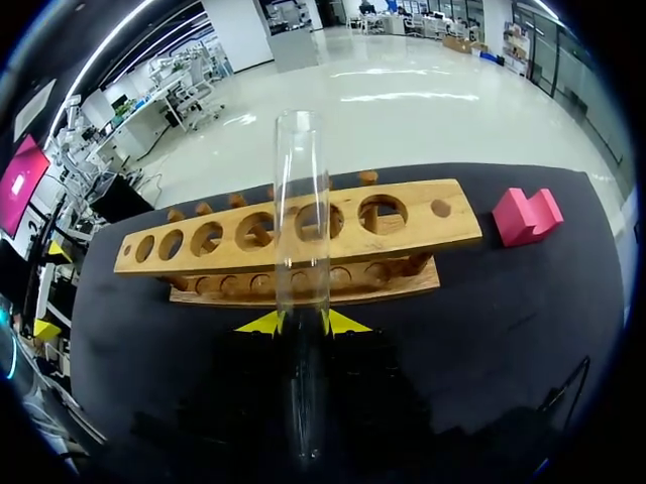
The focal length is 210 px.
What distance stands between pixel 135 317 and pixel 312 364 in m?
0.243

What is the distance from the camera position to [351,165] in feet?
4.425

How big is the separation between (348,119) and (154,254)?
6.166 ft

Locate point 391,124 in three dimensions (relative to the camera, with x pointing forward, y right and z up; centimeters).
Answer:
(150.5, 67.0, 91.5)

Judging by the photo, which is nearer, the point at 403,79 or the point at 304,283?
the point at 304,283

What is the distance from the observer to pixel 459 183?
18.0 cm

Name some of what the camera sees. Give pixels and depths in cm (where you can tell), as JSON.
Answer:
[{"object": "test tube", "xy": [301, 243], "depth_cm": 8.2}, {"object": "pink block", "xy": [525, 214]}, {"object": "rack", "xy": [449, 230], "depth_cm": 7.8}]

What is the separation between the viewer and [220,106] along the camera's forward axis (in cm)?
240.5

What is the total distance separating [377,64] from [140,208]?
11.564ft

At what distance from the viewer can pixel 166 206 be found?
158.4 cm

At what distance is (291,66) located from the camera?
8.555 ft

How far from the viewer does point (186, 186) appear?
1.648 m

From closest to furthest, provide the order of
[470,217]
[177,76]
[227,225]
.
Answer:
[470,217], [227,225], [177,76]

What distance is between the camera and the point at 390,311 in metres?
0.140

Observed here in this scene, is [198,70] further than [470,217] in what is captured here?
Yes

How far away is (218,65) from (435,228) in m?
5.389

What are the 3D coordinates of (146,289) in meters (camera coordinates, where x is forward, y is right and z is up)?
(0.197, -0.198, -0.067)

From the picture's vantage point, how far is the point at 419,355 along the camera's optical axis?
11.8 cm
